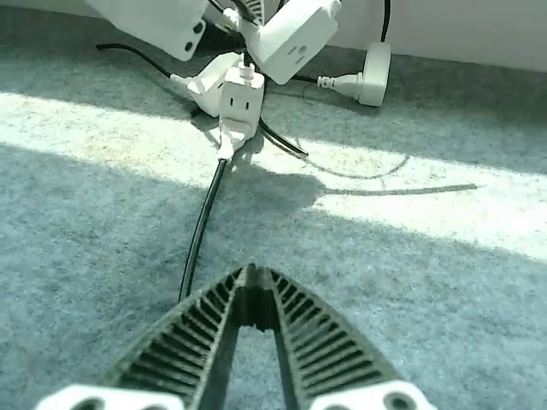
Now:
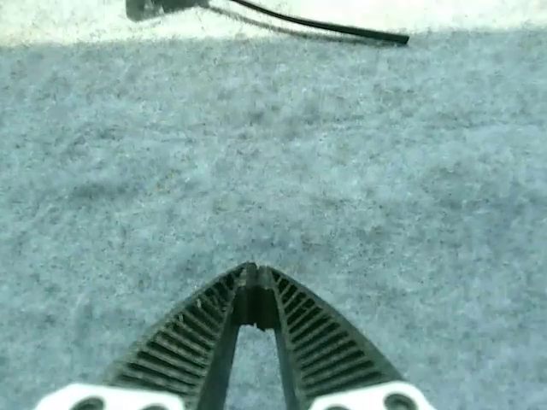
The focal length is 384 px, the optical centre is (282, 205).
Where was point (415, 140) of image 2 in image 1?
[458, 337]
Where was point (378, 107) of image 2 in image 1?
[427, 298]
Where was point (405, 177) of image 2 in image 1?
[447, 369]
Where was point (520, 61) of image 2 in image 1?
out of view
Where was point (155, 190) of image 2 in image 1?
hidden
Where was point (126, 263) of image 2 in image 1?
hidden
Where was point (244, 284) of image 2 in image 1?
on the gripper
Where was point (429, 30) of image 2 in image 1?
[475, 244]
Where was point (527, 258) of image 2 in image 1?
out of view
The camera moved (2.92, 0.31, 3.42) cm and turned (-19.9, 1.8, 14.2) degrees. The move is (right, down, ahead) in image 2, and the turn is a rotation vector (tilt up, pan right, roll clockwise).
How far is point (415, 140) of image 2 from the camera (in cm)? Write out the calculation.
Same point in image 1: (458, 337)
Lens distortion: small
Corrected for the turn = (458, 337) rotated by (19.9, -1.8, -14.2) degrees = (447, 157)
Disparity in x = 447 - 415 = 32 px
Pixels from centre = 447 - 282 = 165 px
Depth = (focal length * move right - pixels from centre * move ahead) / disparity = (384 * 2.92 - 165 * 3.42) / 32 = (1121.28 - 564.3) / 32 = 556.98 / 32 = 17.4 cm
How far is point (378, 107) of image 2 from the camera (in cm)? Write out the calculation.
Same point in image 1: (427, 298)
Lens distortion: small
Corrected for the turn = (427, 298) rotated by (19.9, -1.8, -14.2) degrees = (414, 128)
Disparity in x = 414 - 378 = 36 px
Pixels from centre = 414 - 282 = 132 px
Depth = (focal length * move right - pixels from centre * move ahead) / disparity = (384 * 2.92 - 132 * 3.42) / 36 = (1121.28 - 451.44) / 36 = 669.84 / 36 = 18.6 cm
